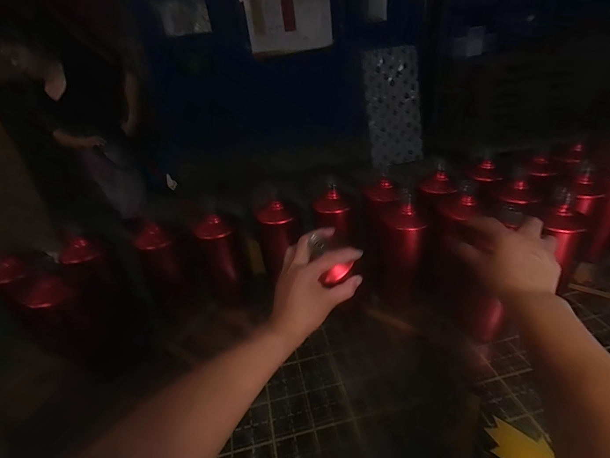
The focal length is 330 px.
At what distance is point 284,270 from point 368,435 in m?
0.22

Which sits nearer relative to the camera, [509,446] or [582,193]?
[509,446]

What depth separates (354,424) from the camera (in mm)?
421

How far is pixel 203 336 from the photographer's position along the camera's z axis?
60.1 cm

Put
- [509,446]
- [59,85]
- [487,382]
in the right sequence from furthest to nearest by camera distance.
[59,85], [487,382], [509,446]

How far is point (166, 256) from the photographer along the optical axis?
590 millimetres

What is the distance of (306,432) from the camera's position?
1.382 feet

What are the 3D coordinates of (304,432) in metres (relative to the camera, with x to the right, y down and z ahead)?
(-0.001, 0.256, 0.422)

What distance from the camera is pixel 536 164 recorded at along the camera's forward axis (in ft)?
2.06

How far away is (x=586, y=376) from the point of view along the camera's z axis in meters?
0.25

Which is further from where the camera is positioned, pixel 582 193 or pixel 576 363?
pixel 582 193

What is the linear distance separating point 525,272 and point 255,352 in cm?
30.2

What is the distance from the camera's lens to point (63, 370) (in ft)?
1.70

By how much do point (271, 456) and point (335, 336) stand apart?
190 millimetres

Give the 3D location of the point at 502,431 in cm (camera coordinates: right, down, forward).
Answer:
(23.6, 24.2, 40.0)

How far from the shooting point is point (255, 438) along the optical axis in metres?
0.42

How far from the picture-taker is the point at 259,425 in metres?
0.43

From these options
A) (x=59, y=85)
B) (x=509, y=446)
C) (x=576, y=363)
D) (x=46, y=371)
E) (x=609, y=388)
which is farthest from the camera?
(x=59, y=85)

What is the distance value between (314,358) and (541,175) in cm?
50.7

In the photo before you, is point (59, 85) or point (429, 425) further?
point (59, 85)

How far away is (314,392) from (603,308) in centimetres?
47.4

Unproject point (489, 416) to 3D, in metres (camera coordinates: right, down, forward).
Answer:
(0.229, 0.232, 0.415)

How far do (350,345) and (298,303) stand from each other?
0.17 metres
